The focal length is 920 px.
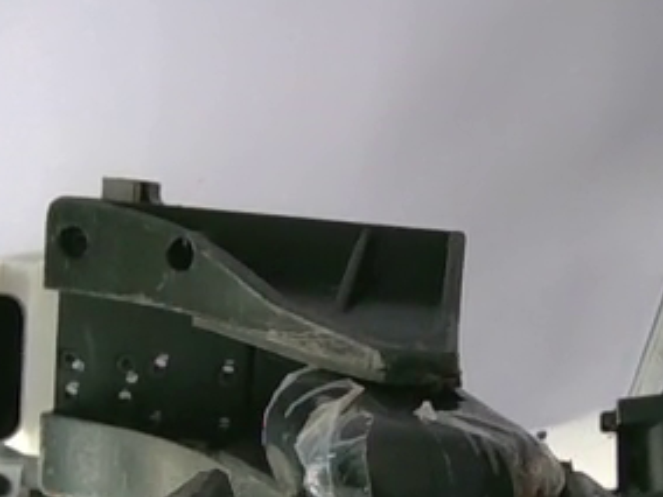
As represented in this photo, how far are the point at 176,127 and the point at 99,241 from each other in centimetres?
51.9

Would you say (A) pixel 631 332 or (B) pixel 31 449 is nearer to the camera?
(B) pixel 31 449

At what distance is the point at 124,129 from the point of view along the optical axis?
731 mm

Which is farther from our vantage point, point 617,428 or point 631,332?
point 631,332

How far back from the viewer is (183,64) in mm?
708

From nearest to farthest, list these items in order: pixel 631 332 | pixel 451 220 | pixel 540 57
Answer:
1. pixel 540 57
2. pixel 451 220
3. pixel 631 332

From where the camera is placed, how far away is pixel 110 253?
0.22 meters

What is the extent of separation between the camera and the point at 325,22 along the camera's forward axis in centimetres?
69.6

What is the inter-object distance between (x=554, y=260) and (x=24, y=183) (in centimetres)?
43.7

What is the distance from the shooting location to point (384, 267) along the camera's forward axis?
217 mm

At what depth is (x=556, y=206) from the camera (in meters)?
0.76

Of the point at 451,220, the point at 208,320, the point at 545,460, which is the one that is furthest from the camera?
the point at 451,220

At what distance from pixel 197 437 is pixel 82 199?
6.4cm

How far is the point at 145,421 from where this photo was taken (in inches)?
9.21

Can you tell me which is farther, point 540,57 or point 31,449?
point 540,57

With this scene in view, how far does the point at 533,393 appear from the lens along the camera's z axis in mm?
846

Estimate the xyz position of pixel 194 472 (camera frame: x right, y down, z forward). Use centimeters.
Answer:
(-3.1, 5.1, 20.9)

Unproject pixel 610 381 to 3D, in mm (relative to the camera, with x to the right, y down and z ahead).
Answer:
(264, 125, 840)

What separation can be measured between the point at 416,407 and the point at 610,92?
2.070ft

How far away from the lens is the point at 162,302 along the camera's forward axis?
8.38 inches

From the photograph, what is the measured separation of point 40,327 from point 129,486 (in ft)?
0.19

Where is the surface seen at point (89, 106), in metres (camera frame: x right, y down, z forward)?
(-0.180, -0.104, 0.722)

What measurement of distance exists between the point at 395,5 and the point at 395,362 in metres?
0.58
